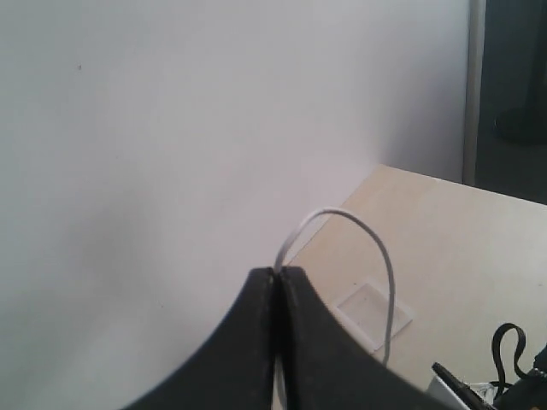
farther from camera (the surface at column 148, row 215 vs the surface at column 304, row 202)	the surface at column 304, row 202
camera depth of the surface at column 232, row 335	3.2 inches
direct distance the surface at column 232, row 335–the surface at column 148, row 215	20.2 inches
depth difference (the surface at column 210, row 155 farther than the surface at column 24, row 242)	6.5 inches
